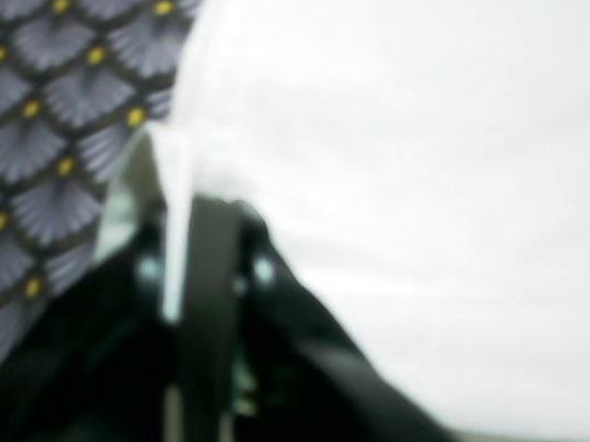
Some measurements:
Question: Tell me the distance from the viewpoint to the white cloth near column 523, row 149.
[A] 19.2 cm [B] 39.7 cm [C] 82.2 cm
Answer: A

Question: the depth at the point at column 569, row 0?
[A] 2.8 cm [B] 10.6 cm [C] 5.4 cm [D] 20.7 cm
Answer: D

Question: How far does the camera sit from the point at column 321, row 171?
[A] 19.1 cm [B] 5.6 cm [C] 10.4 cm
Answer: A

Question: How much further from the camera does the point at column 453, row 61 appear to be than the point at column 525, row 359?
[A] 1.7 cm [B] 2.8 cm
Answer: B

